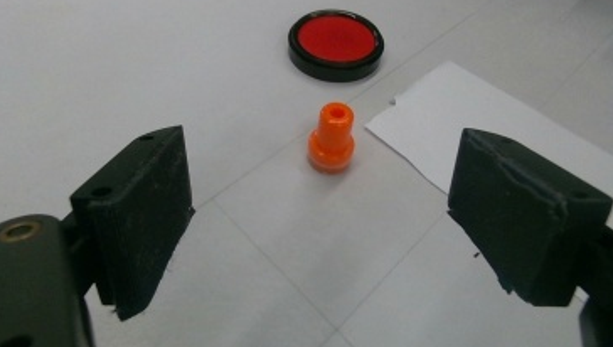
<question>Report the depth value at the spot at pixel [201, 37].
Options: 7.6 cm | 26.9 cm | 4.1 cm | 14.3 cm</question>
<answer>26.9 cm</answer>
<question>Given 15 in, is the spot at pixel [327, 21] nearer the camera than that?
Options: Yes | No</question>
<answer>Yes</answer>
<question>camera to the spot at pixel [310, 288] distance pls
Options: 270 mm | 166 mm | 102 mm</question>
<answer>166 mm</answer>
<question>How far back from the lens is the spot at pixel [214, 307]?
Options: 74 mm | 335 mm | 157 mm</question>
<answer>157 mm</answer>
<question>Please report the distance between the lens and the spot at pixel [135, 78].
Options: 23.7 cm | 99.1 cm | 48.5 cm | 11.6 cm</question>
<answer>23.7 cm</answer>
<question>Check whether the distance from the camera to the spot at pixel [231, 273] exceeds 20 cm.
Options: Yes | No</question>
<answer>No</answer>
